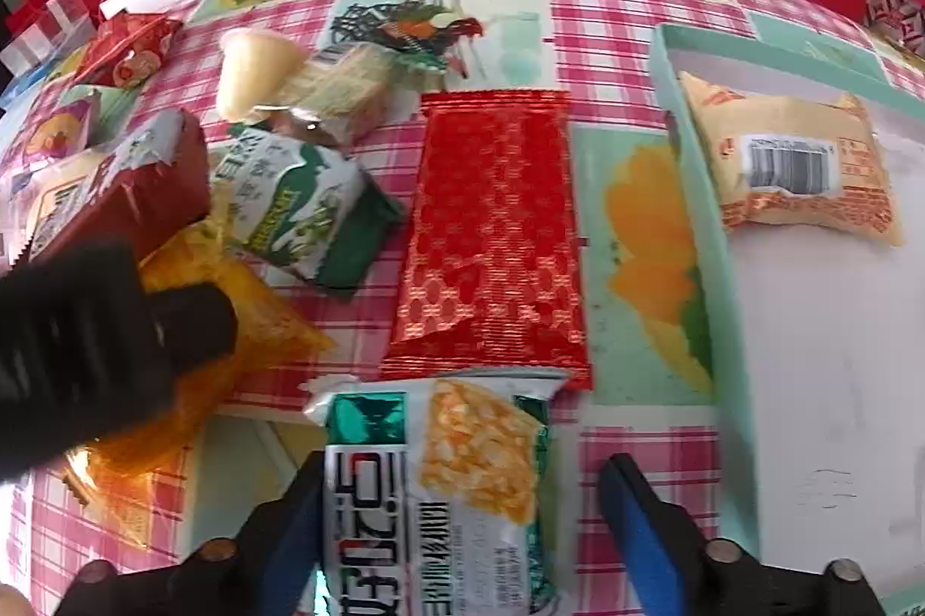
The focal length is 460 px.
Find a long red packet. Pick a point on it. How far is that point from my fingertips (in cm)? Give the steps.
Where the fingertips would meet: at (469, 463), depth ≈ 12.9 cm
Long red packet: at (496, 226), depth ≈ 14.5 cm
Forward = object depth − fingertip depth = 14.5 − 12.9 = 1.6 cm
Right of the fingertips ≈ 0.9 cm
Down from the fingertips ≈ -7.2 cm
Total distance = √(forward² + right² + down²) = √(1.6² + 0.9² + (-7.2)²) = 7.4 cm
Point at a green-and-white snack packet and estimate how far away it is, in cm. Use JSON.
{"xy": [435, 504], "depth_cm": 9.5}
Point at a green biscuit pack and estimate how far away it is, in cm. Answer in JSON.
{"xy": [301, 204], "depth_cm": 13.5}
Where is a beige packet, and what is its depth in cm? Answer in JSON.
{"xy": [788, 167], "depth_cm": 11.6}
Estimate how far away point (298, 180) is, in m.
0.138
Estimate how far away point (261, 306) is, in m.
0.131
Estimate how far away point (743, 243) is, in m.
0.147
